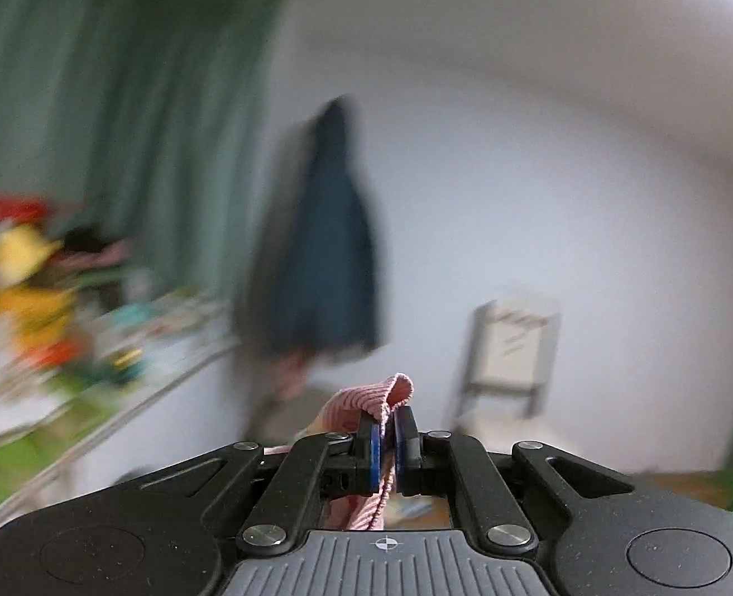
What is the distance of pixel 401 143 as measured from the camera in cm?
178.2

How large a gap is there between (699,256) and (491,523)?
253.8cm

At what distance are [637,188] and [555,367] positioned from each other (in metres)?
1.044

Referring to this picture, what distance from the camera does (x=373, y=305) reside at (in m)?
1.733

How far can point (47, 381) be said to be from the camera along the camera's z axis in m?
0.628

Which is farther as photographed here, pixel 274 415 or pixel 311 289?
pixel 274 415

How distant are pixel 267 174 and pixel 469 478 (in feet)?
5.446

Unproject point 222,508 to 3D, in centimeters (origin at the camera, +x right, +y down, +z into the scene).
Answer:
(-2.9, 4.1, 7.0)

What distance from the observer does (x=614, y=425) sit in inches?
74.97

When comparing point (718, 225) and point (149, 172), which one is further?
point (718, 225)

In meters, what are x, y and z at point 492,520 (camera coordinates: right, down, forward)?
(0.022, 0.039, 0.063)

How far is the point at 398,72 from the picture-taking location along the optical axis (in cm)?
172.8

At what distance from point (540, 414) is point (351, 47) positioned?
76.43 inches

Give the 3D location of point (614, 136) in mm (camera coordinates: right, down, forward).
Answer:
(1264, -850, 1727)

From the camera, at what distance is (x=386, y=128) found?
5.810ft

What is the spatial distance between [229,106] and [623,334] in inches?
82.68

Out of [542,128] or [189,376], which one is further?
[542,128]

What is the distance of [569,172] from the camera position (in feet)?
5.817

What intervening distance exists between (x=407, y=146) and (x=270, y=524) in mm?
1880

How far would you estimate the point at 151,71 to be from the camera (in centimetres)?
126.0

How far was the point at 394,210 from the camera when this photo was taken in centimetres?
183.1
